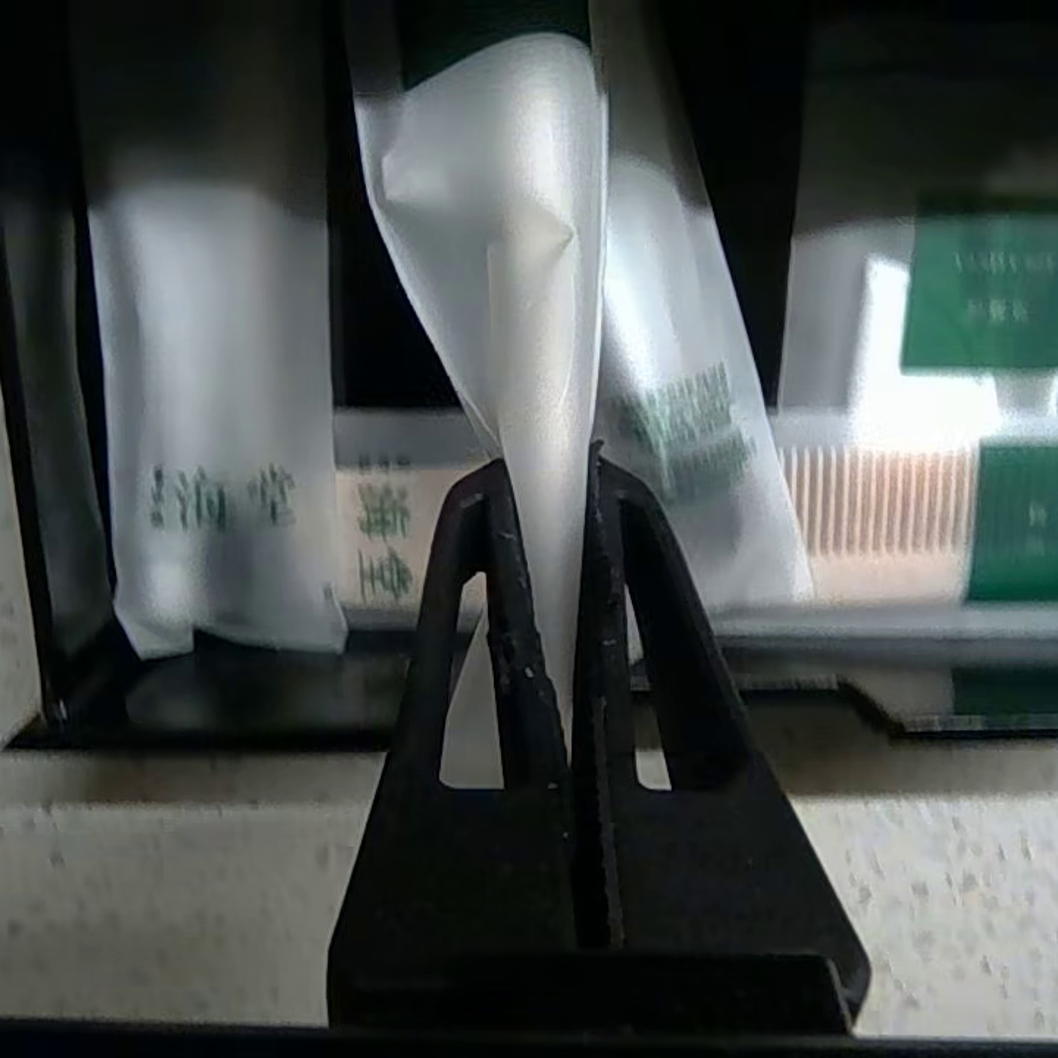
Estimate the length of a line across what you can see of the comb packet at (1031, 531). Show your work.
Real span ~ 3.8 cm
Endpoints: (1031, 413), (1031, 637)
Span in pixels = 637 - 413 = 224 px
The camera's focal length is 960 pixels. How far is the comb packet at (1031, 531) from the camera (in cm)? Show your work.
Depth = focal length * real span / span in pixels = 960 * 3.8 / 224 = 16.3 cm
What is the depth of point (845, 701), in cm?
14.8
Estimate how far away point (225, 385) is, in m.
0.148
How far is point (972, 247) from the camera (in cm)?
15.2
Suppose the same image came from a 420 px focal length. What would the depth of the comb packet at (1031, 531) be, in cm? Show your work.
Depth = focal length * real span / span in pixels = 420 * 3.8 / 224 = 7.1 cm
